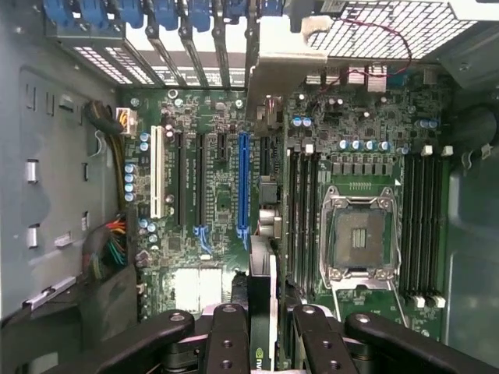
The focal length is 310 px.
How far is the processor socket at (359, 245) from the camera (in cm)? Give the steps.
Actual span ≈ 8.1 cm
Edge pixels: (359, 196), (359, 278)
Span in pixels = 278 − 196 = 82 px
Distance from the camera = focal length × actual span ÷ span in pixels = 310 × 8.1 ÷ 82 = 30.6 cm
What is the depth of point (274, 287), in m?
0.126
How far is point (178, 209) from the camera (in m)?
0.295
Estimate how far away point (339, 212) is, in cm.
30.2
